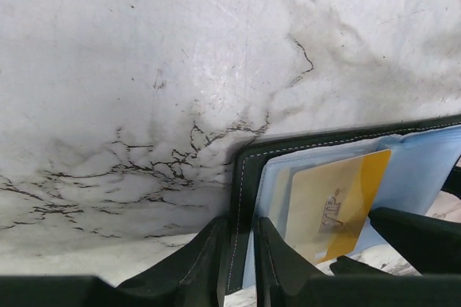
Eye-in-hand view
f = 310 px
gripper has to go right for the thin orange-gold card at (333, 193)? yes
fingertips to the thin orange-gold card at (333, 193), forward component along the gripper's pointing direction only? 1.7 cm
